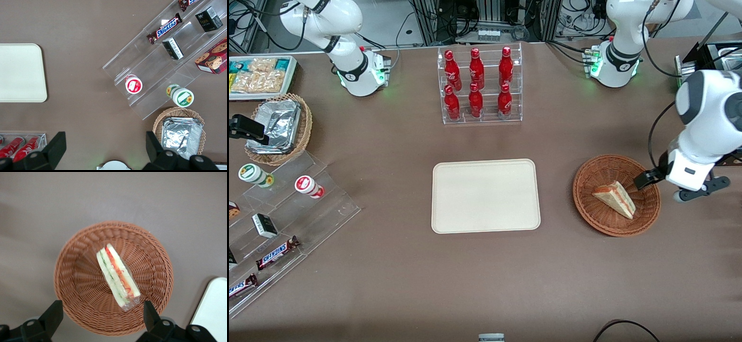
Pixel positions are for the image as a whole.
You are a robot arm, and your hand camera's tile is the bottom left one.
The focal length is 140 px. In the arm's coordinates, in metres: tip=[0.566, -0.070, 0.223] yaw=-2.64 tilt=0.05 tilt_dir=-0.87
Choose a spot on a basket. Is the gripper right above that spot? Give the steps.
Basket: pixel (77, 288)
Where the gripper would land: (109, 276)
Gap right in the picture ≈ -0.092 m
Gap up in the picture ≈ -0.054 m
Picture right, in the arm's axes = (cos(yaw), sin(yaw)) = (cos(-2.64), sin(-2.64)) = (-0.877, -0.481)
Picture up, in the arm's axes = (-sin(yaw), cos(yaw)) = (0.481, -0.877)
Move = gap right * picture right + gap up * picture up = -0.092 * (-0.877, -0.481) + (-0.054) * (0.481, -0.877) = (0.055, 0.092) m
Goal = tip + move = (0.566, -0.070) + (0.055, 0.092) = (0.621, 0.022) m
Distance to move = sqrt(0.055^2 + 0.092^2) = 0.107 m
Lined up (within 0.02 m)? 0.107 >= 0.02, so no
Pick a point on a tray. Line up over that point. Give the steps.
Tray: pixel (213, 310)
Where the gripper would land: (109, 276)
Gap right in the picture ≈ 0.298 m
Gap up in the picture ≈ -0.128 m
Picture right, in the arm's axes = (cos(yaw), sin(yaw)) = (cos(-2.64), sin(-2.64)) = (-0.877, -0.481)
Picture up, in the arm's axes = (-sin(yaw), cos(yaw)) = (0.481, -0.877)
Move = gap right * picture right + gap up * picture up = 0.298 * (-0.877, -0.481) + (-0.128) * (0.481, -0.877) = (-0.323, -0.031) m
Goal = tip + move = (0.566, -0.070) + (-0.323, -0.031) = (0.243, -0.101) m
Distance to move = sqrt((-0.323)^2 + (-0.031)^2) = 0.324 m
Lined up before moving (within 0.02 m)? 0.324 >= 0.02, so no
